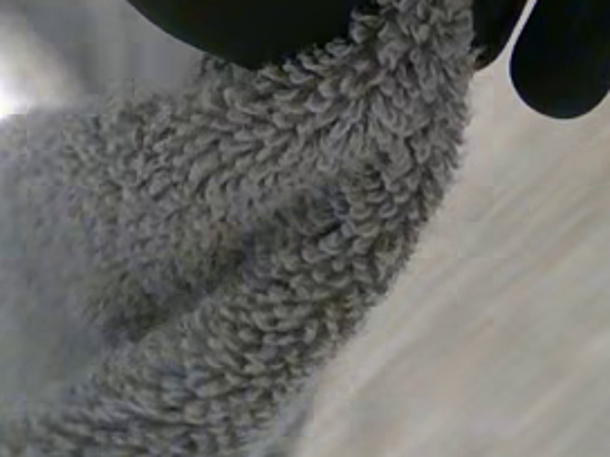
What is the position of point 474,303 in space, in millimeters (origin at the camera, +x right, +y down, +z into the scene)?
(117, 52, 607)

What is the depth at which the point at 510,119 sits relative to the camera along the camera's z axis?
0.619m

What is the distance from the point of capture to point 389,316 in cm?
64.0

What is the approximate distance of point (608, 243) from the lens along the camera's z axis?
566 mm

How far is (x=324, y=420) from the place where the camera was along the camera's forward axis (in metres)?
0.651

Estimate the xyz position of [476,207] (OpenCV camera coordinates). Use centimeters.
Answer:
(12.2, -1.5, 62.0)

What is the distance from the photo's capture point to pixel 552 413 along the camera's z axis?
0.565 m

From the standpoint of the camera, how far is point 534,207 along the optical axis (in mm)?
597

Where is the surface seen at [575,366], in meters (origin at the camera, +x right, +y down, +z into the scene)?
(0.174, 0.090, 0.562)

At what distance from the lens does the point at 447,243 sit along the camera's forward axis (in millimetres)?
626

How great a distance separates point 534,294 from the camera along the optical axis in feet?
1.921

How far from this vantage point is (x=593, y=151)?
0.583 metres
